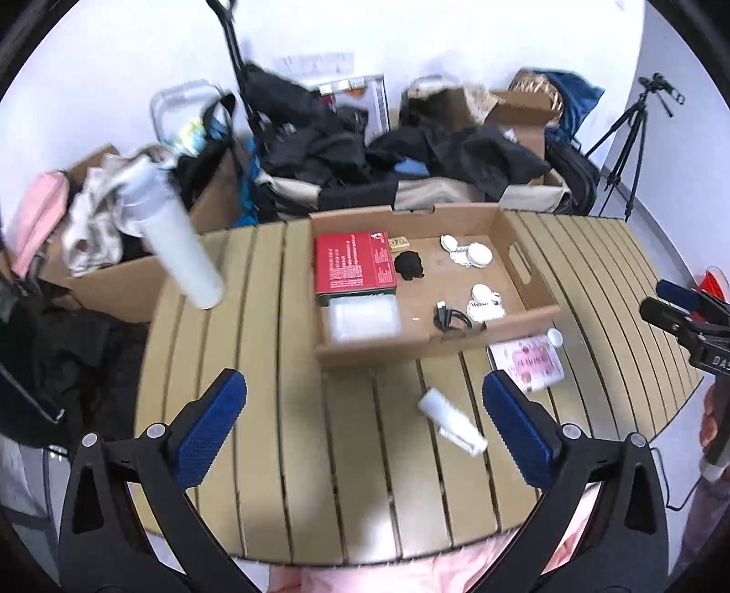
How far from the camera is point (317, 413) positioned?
0.300 meters

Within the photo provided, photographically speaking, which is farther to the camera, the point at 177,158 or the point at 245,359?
the point at 177,158

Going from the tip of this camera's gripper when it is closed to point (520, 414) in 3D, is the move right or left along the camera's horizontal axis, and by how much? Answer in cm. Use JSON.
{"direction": "right", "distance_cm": 5.0}

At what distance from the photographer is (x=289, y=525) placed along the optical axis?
0.724 ft

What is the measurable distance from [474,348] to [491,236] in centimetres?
21.9

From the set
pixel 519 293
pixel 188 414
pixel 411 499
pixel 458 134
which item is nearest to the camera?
pixel 188 414

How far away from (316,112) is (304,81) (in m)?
0.242

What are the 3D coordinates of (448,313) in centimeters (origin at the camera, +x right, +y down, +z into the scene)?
(11.3, 3.0, 35.8)

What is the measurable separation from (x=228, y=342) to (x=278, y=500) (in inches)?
8.52

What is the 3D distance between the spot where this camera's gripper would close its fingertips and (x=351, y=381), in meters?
0.207

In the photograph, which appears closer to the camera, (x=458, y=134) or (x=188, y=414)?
(x=188, y=414)

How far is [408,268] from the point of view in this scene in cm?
39.4

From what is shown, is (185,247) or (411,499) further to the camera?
(185,247)

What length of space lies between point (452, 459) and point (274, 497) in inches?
8.00

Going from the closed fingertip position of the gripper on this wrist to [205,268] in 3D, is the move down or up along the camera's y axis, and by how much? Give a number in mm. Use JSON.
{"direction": "up", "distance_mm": 66}

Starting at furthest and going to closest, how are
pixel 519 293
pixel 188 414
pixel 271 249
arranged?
pixel 271 249 > pixel 519 293 > pixel 188 414

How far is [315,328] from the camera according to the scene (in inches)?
12.61

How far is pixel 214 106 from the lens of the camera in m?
0.543

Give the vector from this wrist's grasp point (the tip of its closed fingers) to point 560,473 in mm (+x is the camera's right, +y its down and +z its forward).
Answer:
(51, 12, -83)

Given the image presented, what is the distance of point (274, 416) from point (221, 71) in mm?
951

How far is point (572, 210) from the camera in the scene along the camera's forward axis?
55.7cm

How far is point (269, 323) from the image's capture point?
0.370m

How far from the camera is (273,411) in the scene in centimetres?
30.0

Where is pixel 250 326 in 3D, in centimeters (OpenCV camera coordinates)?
(-15.5, 4.9, 36.6)

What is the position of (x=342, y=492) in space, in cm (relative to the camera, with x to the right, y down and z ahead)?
(-2.2, 21.7, 24.6)

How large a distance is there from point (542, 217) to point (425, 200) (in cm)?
26.8

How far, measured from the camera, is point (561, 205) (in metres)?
0.568
